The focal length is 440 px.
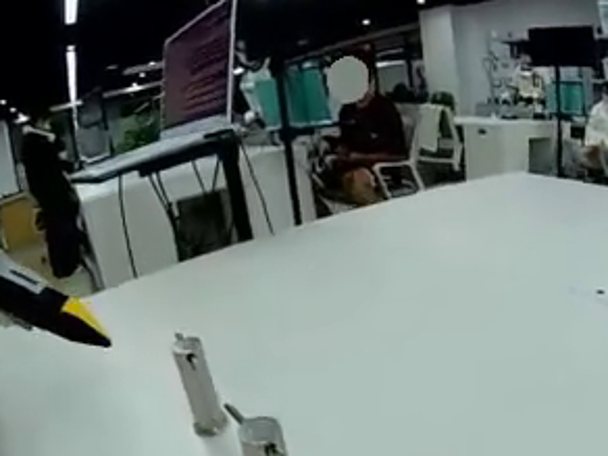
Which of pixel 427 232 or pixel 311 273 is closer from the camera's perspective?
pixel 311 273

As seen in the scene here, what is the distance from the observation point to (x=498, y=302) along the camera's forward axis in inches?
15.35

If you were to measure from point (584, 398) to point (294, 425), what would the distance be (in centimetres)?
19.9

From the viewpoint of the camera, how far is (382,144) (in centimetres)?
243.8

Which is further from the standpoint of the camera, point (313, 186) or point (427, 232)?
point (313, 186)

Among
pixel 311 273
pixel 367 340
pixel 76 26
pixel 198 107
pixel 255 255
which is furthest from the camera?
pixel 76 26

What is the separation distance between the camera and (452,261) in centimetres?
50.8

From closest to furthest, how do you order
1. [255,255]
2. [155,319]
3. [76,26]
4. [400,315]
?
[400,315]
[155,319]
[255,255]
[76,26]

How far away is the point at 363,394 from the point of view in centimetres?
28.7

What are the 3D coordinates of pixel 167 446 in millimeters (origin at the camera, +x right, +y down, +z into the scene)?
(-92, 141, 256)

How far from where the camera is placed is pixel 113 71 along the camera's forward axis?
16.731 feet

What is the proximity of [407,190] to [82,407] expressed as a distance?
2.452 meters

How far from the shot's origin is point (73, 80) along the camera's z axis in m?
4.816

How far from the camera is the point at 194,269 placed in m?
0.602

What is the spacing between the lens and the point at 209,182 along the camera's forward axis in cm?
206.1

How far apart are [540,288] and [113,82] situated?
5.794 metres

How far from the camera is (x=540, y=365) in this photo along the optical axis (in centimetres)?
28.3

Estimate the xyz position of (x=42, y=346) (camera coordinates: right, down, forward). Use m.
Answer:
(-0.305, 0.124, 0.435)

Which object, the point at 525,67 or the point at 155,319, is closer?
the point at 155,319

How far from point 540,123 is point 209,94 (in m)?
3.460

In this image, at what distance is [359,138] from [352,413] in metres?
2.260

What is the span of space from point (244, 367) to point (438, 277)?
0.239m

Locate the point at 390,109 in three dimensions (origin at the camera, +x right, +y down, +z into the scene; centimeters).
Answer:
(48.4, -69.0, 244.2)
